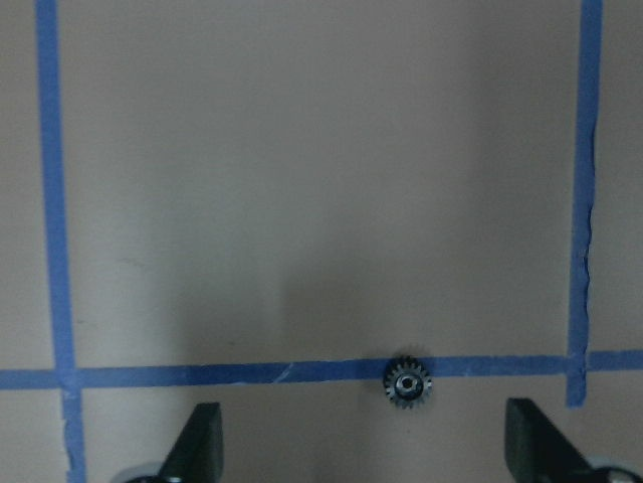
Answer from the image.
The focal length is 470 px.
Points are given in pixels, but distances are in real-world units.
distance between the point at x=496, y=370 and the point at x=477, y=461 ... 0.046 m
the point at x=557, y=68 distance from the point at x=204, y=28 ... 0.158 m
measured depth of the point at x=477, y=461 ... 0.226 m
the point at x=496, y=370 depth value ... 0.221 m
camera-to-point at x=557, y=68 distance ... 0.208 m
